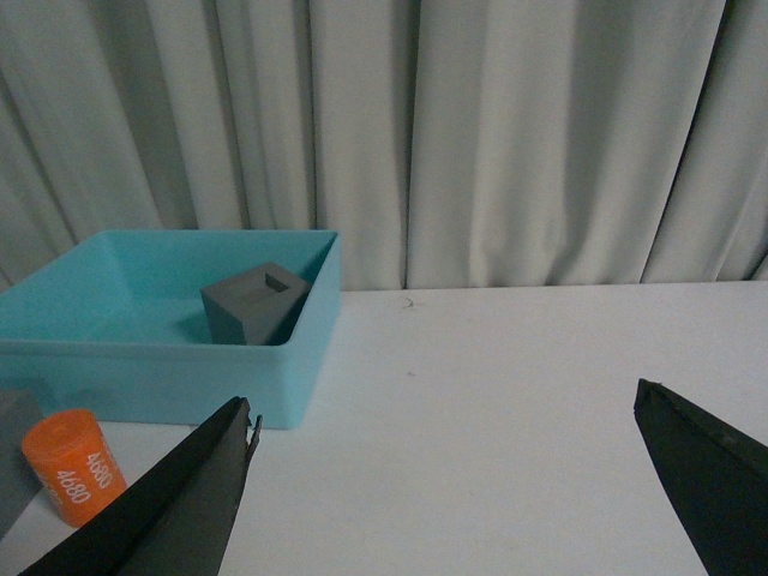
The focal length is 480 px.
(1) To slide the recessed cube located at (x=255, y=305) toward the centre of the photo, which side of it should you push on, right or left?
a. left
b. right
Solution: a.
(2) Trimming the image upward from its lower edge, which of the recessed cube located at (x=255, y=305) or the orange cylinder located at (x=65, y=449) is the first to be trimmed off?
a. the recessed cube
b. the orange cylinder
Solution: b.
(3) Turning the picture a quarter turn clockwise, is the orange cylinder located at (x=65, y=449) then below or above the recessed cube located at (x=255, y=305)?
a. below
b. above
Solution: b.
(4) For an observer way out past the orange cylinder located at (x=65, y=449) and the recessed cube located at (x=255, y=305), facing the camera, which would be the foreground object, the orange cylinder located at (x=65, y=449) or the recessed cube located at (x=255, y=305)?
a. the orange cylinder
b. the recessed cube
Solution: b.
